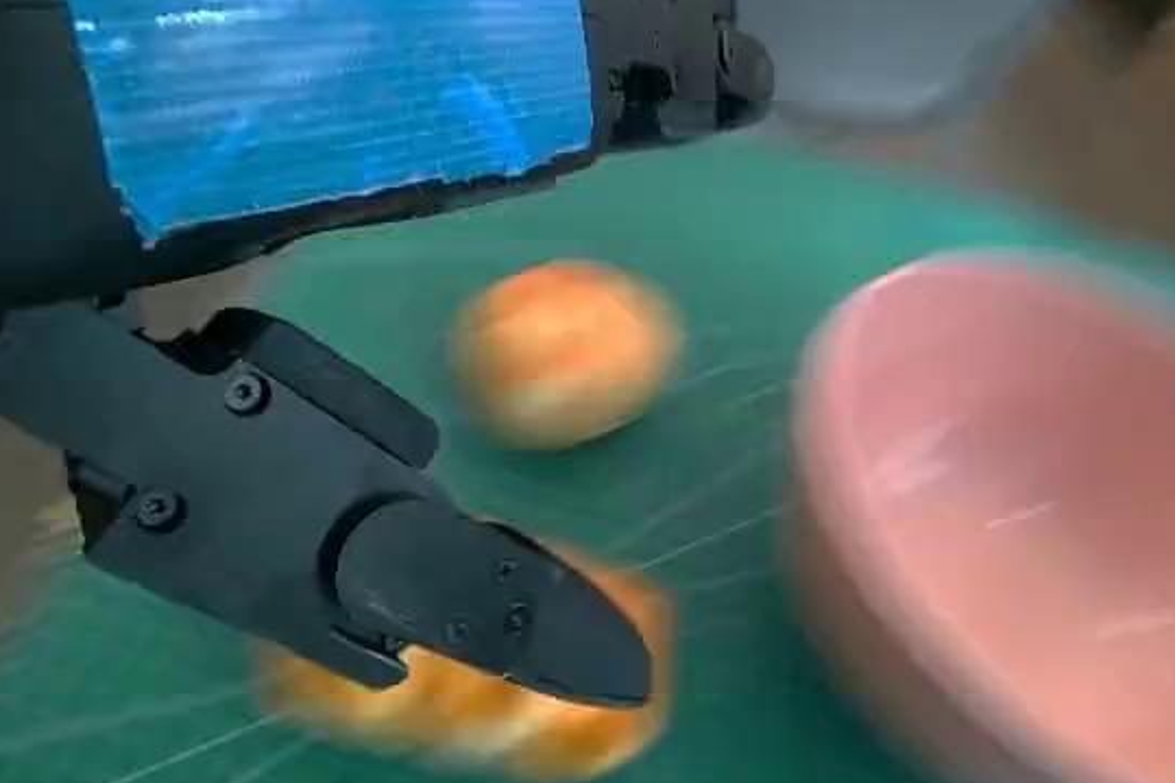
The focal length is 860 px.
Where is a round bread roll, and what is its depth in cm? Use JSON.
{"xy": [567, 347], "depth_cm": 30.5}
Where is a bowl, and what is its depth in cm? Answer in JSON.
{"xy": [1047, 550], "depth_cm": 32.2}
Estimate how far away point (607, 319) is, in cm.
31.3
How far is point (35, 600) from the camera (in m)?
0.251
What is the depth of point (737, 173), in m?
0.480
